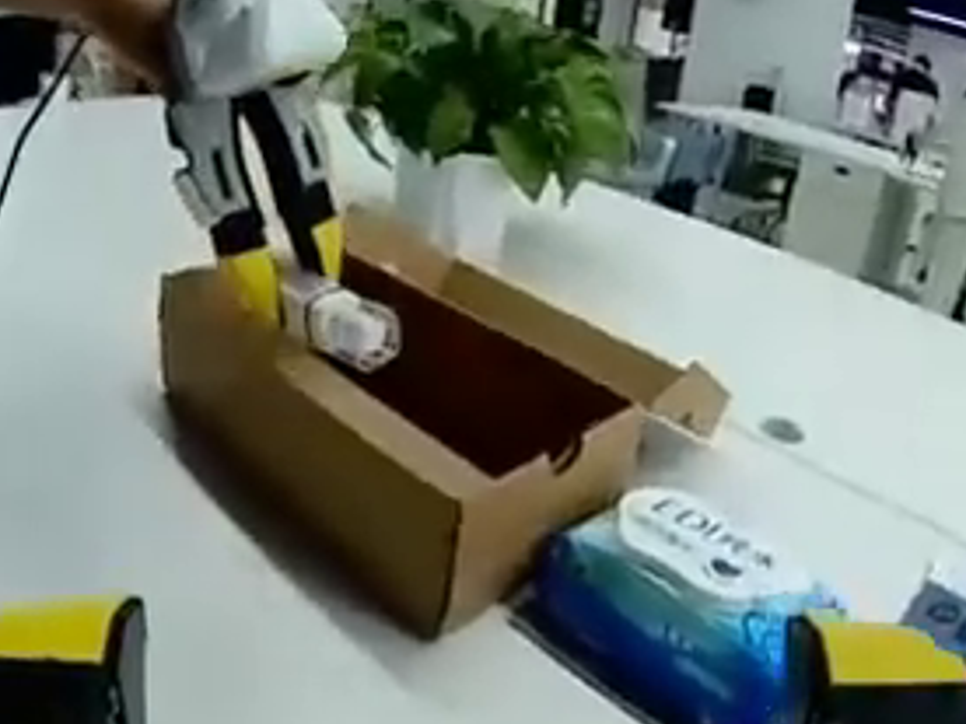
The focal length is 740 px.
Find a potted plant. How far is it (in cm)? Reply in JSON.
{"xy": [495, 106], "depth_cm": 79.2}
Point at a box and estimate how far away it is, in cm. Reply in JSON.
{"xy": [397, 501], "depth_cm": 33.1}
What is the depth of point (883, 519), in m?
0.47
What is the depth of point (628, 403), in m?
0.42
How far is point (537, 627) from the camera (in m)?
0.35
